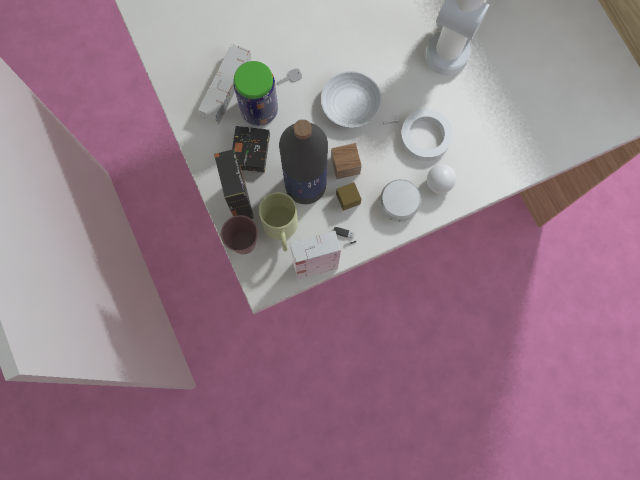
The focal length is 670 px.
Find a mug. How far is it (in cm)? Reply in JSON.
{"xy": [279, 215], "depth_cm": 140.4}
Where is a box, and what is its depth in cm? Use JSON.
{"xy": [223, 85], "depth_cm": 143.2}
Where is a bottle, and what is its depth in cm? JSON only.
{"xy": [304, 161], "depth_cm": 117.6}
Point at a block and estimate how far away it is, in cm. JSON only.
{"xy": [348, 196], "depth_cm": 137.7}
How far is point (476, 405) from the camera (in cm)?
222.2
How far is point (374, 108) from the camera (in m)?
1.448
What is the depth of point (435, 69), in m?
1.471
